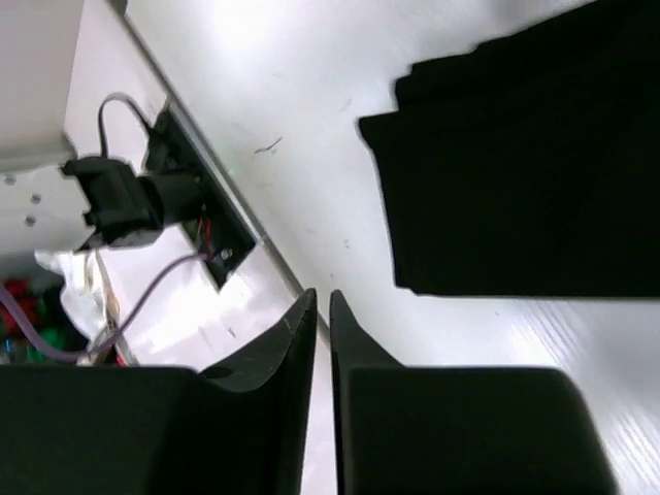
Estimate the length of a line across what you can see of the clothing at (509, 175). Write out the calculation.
Physical span ≈ 16.0 cm
Opposite edges: (509, 36), (509, 295)
Span in pixels = 295 − 36 = 259 px
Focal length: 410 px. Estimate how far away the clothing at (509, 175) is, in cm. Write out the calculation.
Distance from the camera = focal length × physical span / span in pixels = 410 × 16.0 / 259 = 25.3 cm
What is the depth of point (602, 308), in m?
0.25
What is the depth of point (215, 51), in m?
0.40
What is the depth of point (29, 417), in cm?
3.2
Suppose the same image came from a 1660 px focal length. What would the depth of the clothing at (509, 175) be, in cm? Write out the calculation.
Distance from the camera = focal length × physical span / span in pixels = 1660 × 16.0 / 259 = 102.5 cm
